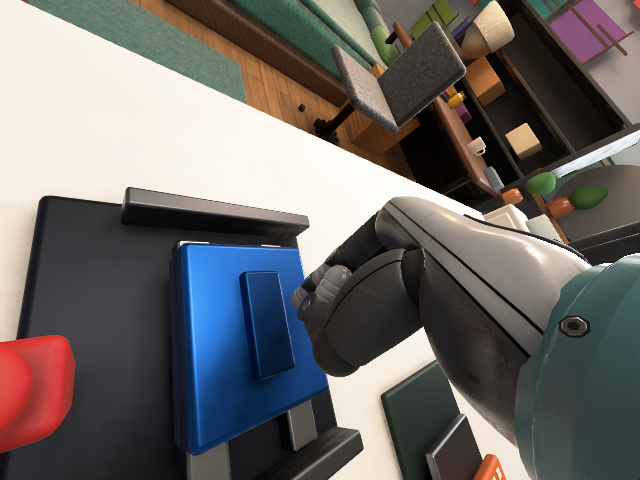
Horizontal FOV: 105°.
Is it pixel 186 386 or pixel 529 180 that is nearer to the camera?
pixel 186 386

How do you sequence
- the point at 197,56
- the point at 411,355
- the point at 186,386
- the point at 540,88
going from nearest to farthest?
1. the point at 186,386
2. the point at 411,355
3. the point at 197,56
4. the point at 540,88

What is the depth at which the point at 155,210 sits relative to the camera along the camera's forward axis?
0.617ft

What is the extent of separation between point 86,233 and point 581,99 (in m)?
3.090

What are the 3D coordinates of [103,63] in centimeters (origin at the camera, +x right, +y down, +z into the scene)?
(-22.9, -18.7, 26.2)

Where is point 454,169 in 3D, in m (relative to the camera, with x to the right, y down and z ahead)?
(1.437, -0.753, 2.641)

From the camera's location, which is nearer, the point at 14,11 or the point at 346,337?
the point at 346,337

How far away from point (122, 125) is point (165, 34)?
5.239 ft

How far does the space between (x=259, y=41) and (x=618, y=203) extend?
9.541 ft

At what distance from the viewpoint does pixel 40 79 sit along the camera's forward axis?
21.8 centimetres

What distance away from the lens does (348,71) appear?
59.76 inches

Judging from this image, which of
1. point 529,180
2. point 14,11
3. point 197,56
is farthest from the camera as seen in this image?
point 529,180

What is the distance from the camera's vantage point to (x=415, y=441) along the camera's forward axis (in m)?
0.316

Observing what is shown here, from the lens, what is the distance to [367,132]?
88.39 inches

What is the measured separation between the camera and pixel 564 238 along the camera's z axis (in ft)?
6.636

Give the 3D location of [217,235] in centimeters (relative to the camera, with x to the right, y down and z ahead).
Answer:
(-10.2, -0.4, 24.7)

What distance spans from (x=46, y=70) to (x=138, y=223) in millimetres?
175

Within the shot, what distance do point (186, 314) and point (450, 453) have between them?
37.0cm

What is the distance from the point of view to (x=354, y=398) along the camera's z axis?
0.974ft

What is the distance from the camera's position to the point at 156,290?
19.5 cm

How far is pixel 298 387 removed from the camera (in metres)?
0.173

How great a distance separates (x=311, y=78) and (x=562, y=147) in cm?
211.0

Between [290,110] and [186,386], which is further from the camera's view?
[290,110]
